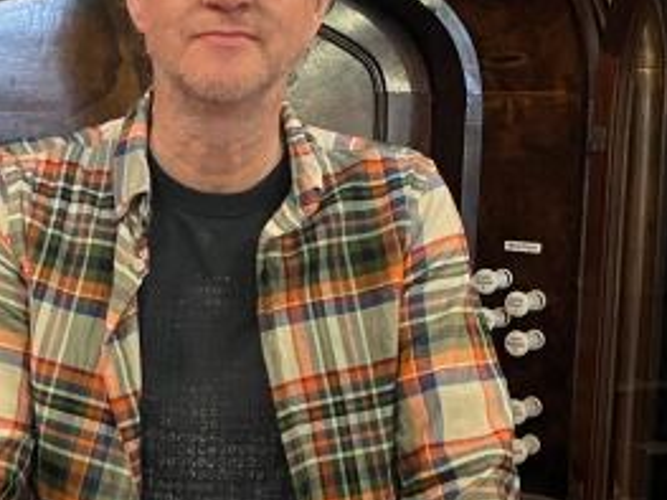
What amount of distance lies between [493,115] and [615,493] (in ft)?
2.46

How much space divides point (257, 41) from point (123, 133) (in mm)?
209

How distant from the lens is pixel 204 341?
3.93ft

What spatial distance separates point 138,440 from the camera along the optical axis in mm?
1153

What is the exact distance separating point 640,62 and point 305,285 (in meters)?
1.11

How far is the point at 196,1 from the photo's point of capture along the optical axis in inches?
43.4

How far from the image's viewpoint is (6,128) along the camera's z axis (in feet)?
7.37

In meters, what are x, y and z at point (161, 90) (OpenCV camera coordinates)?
(-0.19, -0.17, 1.18)

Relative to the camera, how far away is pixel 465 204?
233cm

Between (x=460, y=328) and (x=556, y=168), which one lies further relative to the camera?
(x=556, y=168)

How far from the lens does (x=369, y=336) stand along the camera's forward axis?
1.23 meters

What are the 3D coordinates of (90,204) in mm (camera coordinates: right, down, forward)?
(-268, -50, 1188)

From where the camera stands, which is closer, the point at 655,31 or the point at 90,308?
the point at 90,308

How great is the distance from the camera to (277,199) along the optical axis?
124cm

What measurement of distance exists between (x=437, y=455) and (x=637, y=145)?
1.05 metres

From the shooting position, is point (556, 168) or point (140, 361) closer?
point (140, 361)

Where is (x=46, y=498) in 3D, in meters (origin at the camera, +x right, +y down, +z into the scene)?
(-0.31, 0.26, 1.17)

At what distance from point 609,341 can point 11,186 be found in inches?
51.7

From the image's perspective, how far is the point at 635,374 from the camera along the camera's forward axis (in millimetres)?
2106

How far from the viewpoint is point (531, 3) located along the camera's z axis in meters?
2.21

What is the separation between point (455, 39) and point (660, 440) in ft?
2.76
